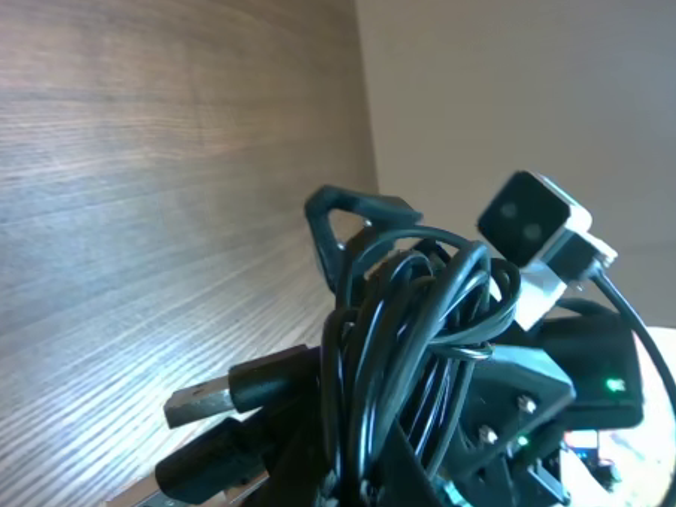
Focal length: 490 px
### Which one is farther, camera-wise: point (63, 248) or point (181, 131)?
point (181, 131)

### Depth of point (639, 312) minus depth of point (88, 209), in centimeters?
about 46.7 cm

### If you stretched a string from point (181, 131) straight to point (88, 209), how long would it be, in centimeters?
about 12.0 cm

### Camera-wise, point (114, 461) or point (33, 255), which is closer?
point (33, 255)

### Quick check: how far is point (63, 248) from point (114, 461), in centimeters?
about 15.9 cm

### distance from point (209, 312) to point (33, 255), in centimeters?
about 17.3 cm

